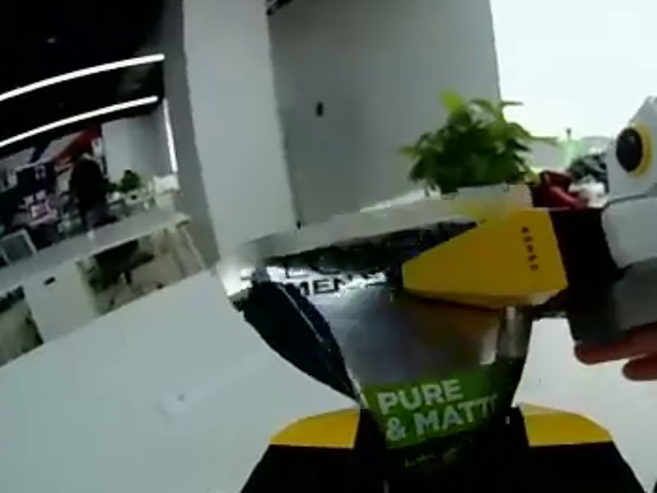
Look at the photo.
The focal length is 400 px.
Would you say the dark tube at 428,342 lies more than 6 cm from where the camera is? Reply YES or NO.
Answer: YES
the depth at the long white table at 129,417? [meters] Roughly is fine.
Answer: The depth is 0.53 m.
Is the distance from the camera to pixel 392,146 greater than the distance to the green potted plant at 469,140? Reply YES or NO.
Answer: YES
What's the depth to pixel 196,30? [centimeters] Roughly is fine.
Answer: It's 237 cm away.
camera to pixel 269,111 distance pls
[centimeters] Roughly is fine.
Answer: Maybe 287 cm.
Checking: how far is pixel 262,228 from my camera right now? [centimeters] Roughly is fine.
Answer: Its depth is about 302 cm.
